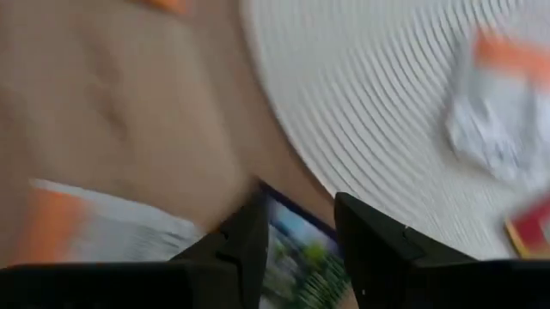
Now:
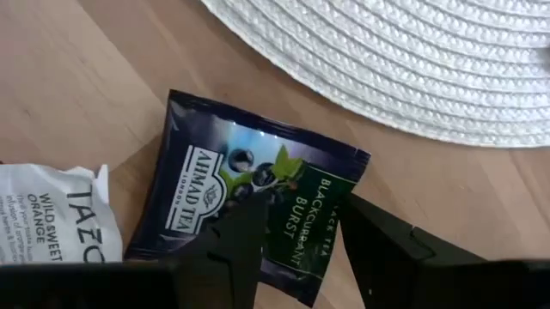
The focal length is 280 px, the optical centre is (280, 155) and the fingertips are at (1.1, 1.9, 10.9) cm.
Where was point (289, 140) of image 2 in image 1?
[315, 229]
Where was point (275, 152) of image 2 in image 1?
[309, 240]
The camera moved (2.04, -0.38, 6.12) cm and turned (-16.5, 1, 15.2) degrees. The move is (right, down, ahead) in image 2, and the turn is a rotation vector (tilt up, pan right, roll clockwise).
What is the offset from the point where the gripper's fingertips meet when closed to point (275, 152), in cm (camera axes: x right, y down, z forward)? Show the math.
Match in image 1: (309, 240)
Lens distortion: small
With the camera's turn undone = (309, 240) rotated by (16.5, -1, -15.2) degrees = (313, 148)
Parallax in x = 313 − 275 = 38 px
Pixels from centre = 313 − 280 = 33 px
Depth = (focal length × move right − pixels from centre × move ahead) ÷ parallax = (280 × 2.04 − 33 × 6.12) ÷ 38 = (571.2 − 201.96) ÷ 38 = 369.24 ÷ 38 = 9.7 cm
Right of the camera = (x − centre x) × depth ÷ focal length = (275 − 280) × 9.7 ÷ 280 = -0.2 cm
Down from the camera = (y − centre y) × depth ÷ focal length = (152 − 155) × 9.7 ÷ 280 = -0.1 cm
From the fingertips = (right, down, depth) − fingertips = (-0.2, -0.1, 9.7) − (1.1, 1.9, 10.9) = (-1.3, -2.0, -1.2) cm
Between the fingers? no
